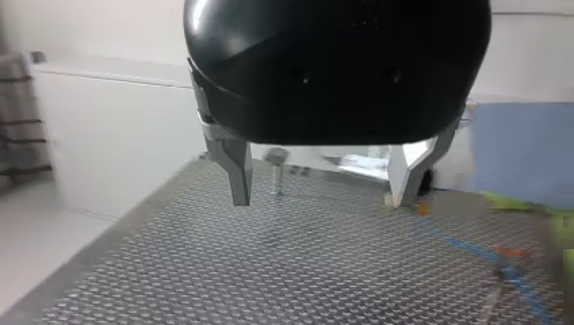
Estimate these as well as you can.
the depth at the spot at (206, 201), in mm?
860
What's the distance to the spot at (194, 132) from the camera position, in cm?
162.6
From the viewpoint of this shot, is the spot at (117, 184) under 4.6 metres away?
yes
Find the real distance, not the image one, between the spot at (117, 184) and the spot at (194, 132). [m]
0.513
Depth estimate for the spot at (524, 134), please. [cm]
114.6
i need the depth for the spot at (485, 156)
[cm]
110.9
